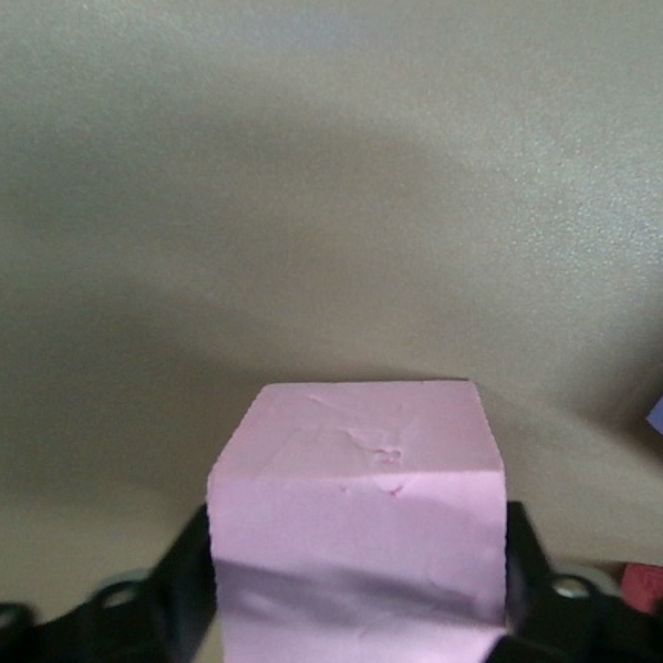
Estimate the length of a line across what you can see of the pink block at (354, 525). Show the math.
Actual span ≈ 6.1 cm
Edge pixels: (212, 525), (504, 525)
Span in pixels = 504 − 212 = 292 px
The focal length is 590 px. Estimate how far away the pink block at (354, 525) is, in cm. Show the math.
Depth = focal length × actual span ÷ span in pixels = 590 × 6.1 ÷ 292 = 12.3 cm
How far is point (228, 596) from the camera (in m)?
0.126
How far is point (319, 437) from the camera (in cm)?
13.9
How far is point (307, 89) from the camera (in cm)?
16.1
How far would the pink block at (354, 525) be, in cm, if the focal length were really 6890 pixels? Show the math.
Depth = focal length × actual span ÷ span in pixels = 6890 × 6.1 ÷ 292 = 143.9 cm
